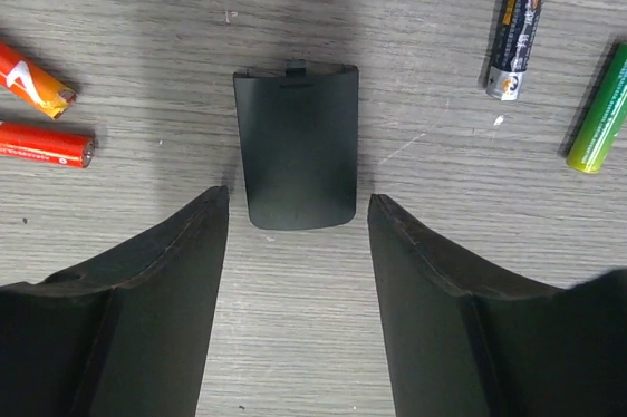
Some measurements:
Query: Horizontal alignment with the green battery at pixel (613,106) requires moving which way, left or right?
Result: right
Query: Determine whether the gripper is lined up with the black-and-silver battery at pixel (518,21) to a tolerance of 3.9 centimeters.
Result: no
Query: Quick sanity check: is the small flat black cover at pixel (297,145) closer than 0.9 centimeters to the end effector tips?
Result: no
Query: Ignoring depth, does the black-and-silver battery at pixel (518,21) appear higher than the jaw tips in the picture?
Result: yes
